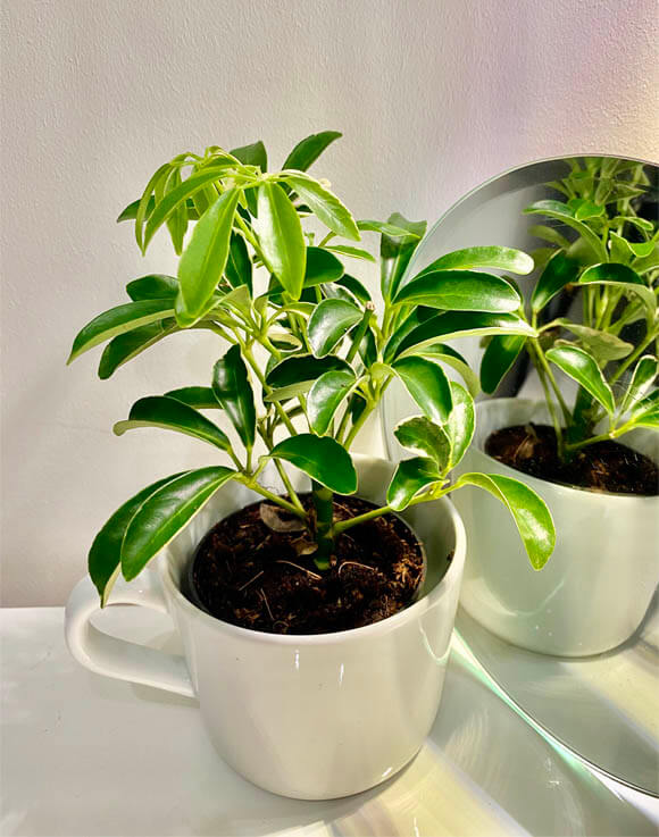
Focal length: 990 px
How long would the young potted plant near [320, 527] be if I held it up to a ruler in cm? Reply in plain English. At its longest, the young potted plant near [320, 527] measures roughly 23.4 cm.
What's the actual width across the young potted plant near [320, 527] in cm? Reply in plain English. The young potted plant near [320, 527] measures 15.6 cm across.
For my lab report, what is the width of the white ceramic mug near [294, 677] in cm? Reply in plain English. The span of the white ceramic mug near [294, 677] from edge to edge is 13.8 cm.
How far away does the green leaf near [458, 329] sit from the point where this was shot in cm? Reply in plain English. Measured from the camera, the green leaf near [458, 329] is 34.2 cm away.
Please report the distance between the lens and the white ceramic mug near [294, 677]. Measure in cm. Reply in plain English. As far as I can tell, the white ceramic mug near [294, 677] is 34.2 cm from the camera.
